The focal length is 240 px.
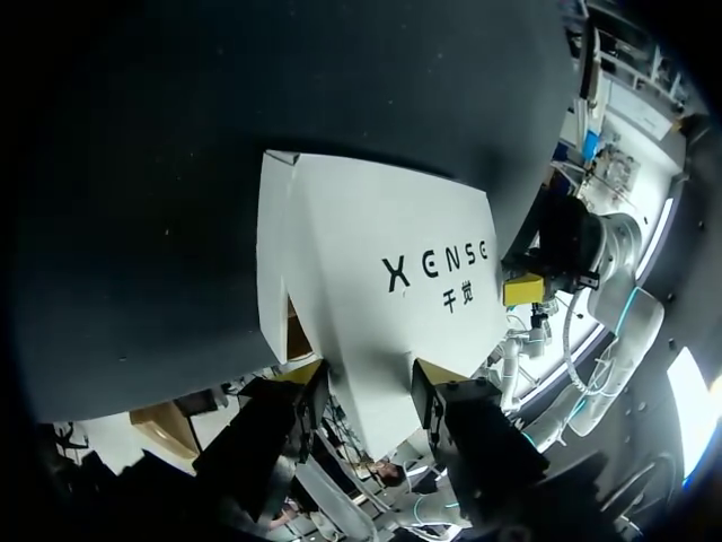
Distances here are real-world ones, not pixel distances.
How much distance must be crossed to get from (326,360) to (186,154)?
4.87 inches

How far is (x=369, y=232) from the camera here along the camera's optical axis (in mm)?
108

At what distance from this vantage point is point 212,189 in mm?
96

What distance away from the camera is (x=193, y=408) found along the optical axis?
2.359ft

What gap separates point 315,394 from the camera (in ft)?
0.30

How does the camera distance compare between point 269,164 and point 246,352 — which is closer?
point 269,164

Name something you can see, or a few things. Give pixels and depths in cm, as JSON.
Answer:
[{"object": "card", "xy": [372, 259], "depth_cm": 10.9}]

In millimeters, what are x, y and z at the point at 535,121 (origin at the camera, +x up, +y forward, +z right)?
(276, 271, 286)

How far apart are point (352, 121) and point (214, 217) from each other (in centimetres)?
9.8

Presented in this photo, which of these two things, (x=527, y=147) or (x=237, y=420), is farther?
(x=527, y=147)

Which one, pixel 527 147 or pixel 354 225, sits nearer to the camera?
pixel 354 225

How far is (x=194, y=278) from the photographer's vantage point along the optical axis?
0.12m

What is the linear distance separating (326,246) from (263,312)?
93 mm

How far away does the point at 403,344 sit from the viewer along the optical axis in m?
0.12

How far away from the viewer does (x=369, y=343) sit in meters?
0.11

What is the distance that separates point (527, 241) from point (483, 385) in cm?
110.0

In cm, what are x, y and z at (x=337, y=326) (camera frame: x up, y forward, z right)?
(-2.0, 10.0, -1.4)

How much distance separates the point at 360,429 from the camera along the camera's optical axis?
111 millimetres
